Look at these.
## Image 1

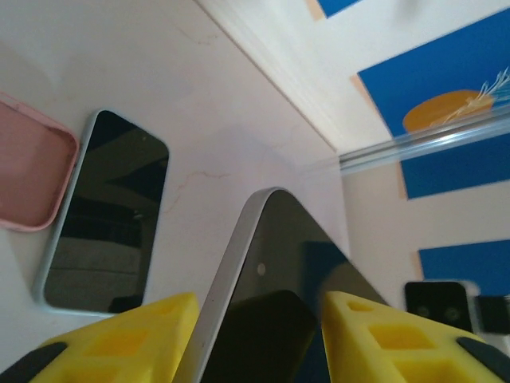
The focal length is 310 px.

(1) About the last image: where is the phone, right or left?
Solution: left
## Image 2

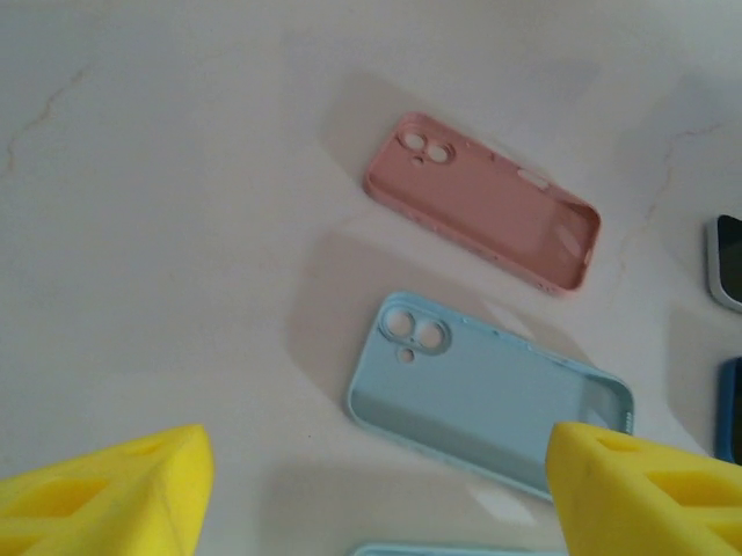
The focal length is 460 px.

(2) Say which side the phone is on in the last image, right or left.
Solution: right
